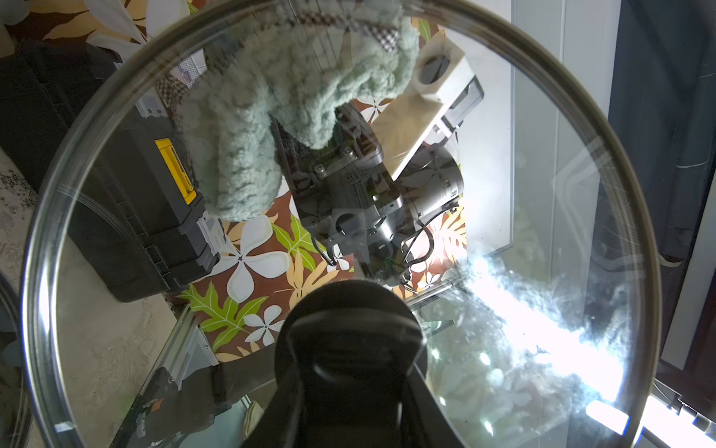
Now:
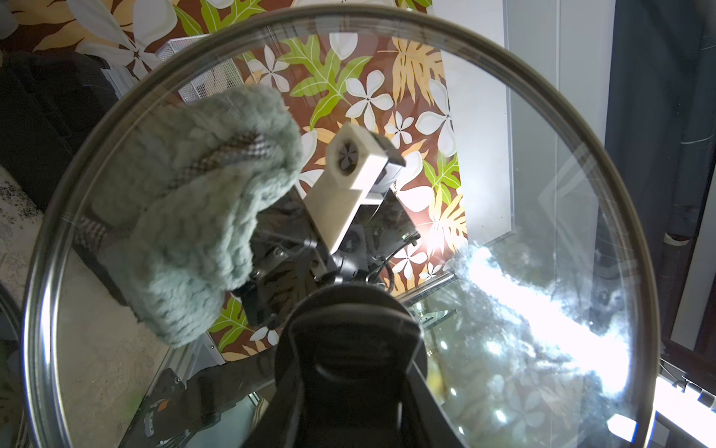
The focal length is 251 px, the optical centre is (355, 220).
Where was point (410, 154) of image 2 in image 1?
hidden
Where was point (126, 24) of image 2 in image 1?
[139, 18]
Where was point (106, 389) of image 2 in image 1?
[99, 387]
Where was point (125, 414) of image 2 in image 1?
[117, 414]
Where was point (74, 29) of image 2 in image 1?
[86, 20]
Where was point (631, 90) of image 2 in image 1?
[631, 112]
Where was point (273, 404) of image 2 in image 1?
on the gripper
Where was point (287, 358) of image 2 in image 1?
on the gripper
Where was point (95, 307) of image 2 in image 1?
[92, 301]
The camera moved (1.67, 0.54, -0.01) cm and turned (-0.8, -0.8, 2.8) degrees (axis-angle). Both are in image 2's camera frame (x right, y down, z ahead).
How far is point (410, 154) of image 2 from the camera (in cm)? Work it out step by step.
In image 1: hidden, so can't triangulate
Depth by eye ≈ 78.5 cm
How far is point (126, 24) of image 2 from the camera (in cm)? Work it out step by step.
In image 1: (139, 18)
Lens distortion: small, but non-square pixels can throw off triangulation
Depth by eye ≈ 54.3 cm
